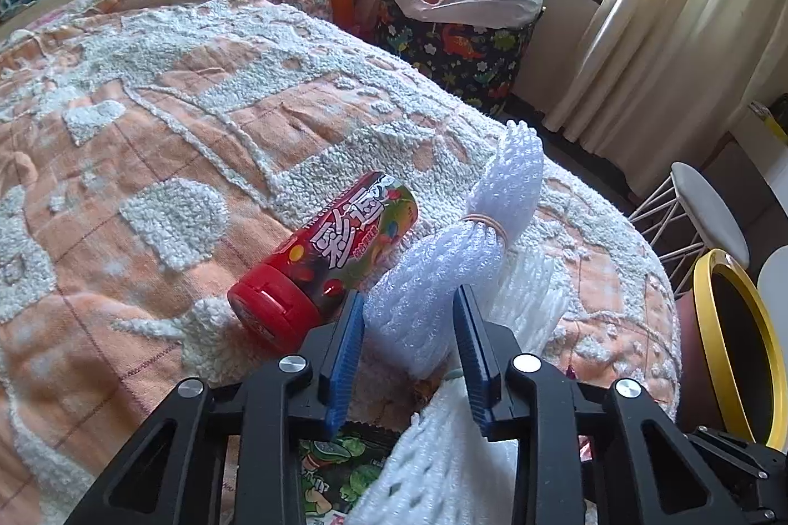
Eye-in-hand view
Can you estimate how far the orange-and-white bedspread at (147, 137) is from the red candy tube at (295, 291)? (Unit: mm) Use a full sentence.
The segment joining the red candy tube at (295, 291) and the orange-and-white bedspread at (147, 137) has a length of 141 millimeters.
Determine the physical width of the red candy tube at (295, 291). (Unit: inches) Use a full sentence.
The real width of the red candy tube at (295, 291) is roughly 1.2 inches.
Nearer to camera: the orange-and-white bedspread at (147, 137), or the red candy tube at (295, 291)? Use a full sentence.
Of the orange-and-white bedspread at (147, 137) and the red candy tube at (295, 291), the shallower in depth is the red candy tube.
